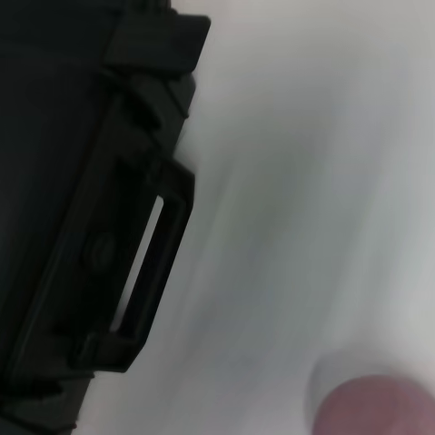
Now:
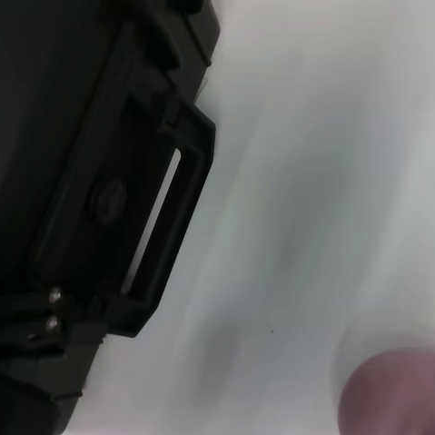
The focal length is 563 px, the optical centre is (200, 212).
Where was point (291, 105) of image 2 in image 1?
[263, 154]
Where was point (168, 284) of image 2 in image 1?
[154, 320]
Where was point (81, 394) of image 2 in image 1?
[75, 426]
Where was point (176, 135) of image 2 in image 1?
[159, 187]
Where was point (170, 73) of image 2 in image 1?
[154, 132]
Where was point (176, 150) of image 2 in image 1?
[159, 197]
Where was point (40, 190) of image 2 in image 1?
[40, 248]
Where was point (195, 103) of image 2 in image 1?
[175, 155]
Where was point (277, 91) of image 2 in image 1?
[250, 141]
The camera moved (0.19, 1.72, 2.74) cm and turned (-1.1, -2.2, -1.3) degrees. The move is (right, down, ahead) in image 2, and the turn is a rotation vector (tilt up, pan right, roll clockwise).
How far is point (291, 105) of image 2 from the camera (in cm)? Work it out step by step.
Same point in image 1: (263, 154)
Lens distortion: small
Corrected for the turn = (263, 154) rotated by (1.1, 2.2, 1.3) degrees = (287, 144)
Parallax in y = 144 - 105 = 39 px
Pixels from centre = 144 - 212 = -68 px
Depth = (focal length · move down - pixels from centre · move ahead) / parallax = (563 · 1.72 - (-68) · 2.74) / 39 = (968.36 - (-186.32)) / 39 = 1154.68 / 39 = 29.6 cm
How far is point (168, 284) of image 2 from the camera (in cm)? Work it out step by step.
Same point in image 1: (154, 320)
Lens distortion: small
Corrected for the turn = (154, 320) rotated by (1.1, 2.2, 1.3) degrees = (174, 308)
Parallax in y = 308 - 284 = 24 px
Pixels from centre = 308 - 212 = 96 px
Depth = (focal length · move down - pixels from centre · move ahead) / parallax = (563 · 1.72 - 96 · 2.74) / 24 = (968.36 - 263.04) / 24 = 705.32 / 24 = 29.4 cm
